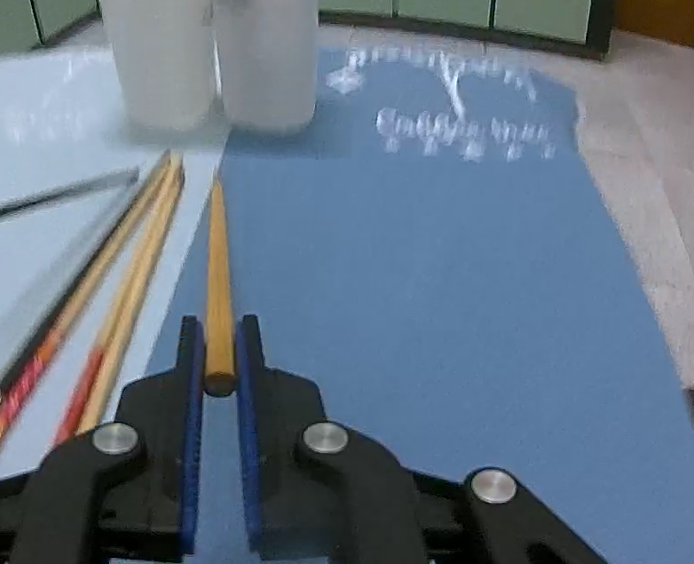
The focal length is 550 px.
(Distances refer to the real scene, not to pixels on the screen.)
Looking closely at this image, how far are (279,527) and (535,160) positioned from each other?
1.122 ft

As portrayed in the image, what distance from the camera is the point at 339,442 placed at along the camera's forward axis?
0.272ft

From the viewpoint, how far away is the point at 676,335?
3.050ft

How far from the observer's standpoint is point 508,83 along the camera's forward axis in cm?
44.0

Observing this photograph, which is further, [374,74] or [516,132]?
[374,74]

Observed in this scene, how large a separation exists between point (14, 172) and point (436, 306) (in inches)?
11.48

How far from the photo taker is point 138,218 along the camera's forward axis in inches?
11.60

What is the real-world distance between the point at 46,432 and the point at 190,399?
0.467 feet

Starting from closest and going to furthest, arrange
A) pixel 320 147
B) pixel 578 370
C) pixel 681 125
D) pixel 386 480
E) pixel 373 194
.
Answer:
pixel 386 480
pixel 578 370
pixel 373 194
pixel 320 147
pixel 681 125

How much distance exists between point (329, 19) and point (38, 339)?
198.9cm

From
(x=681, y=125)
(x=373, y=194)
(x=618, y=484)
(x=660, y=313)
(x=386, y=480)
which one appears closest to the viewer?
(x=386, y=480)

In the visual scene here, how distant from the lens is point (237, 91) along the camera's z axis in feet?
1.157

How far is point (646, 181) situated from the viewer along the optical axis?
50.11 inches

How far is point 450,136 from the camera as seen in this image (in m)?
0.373

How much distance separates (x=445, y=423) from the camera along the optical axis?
0.219m

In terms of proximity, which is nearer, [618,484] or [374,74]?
[618,484]

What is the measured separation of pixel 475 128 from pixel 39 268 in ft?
1.011

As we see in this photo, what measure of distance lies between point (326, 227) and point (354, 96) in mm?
158

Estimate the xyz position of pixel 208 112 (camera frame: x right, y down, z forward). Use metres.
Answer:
(-0.100, -0.125, 0.377)

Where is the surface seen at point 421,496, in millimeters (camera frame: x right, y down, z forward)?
(13, 33, 79)

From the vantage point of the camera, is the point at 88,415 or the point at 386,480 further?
the point at 88,415

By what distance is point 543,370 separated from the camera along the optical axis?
23.9cm

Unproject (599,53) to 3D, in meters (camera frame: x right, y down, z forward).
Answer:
(1.001, -0.791, 1.775)
